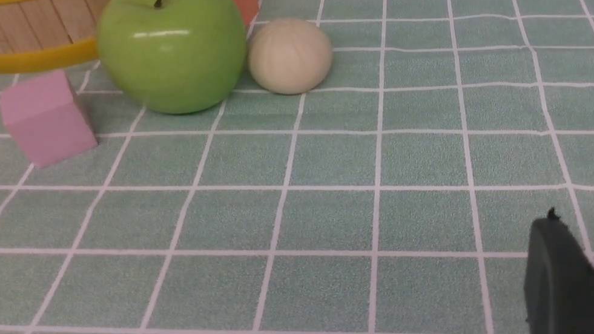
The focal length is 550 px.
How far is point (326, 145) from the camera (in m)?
0.310
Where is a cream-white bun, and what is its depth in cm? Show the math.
Location: (289, 56)
Edges: (247, 56), (333, 56)
Size in the image = 333 - 247 = 86 px
Actual size ~ 5.3 cm
Distance = focal length * actual size / size in the image = 550 * 5.3 / 86 = 33.9 cm
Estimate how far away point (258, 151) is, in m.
0.314
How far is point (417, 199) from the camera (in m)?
0.275
